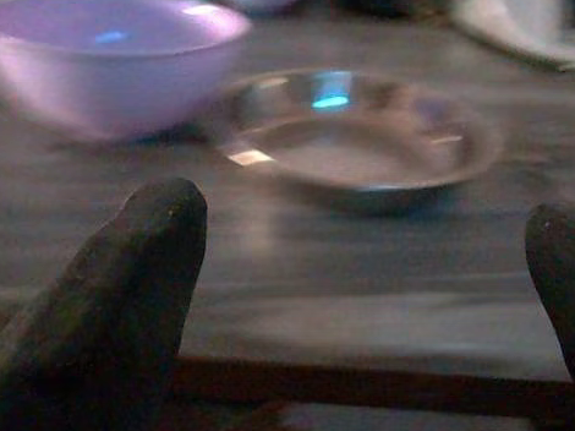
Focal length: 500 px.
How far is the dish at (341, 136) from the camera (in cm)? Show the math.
Physical size ≈ 14.6 cm
Endpoints: (222, 102), (476, 175)
Apparent size = √((476 − 222)² + (175 − 102)²) = 264 px
Depth = focal length × physical size / apparent size = 500 × 14.6 / 264 = 27.7 cm
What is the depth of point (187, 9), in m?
0.32
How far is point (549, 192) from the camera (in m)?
0.29
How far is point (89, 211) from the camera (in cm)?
23.0
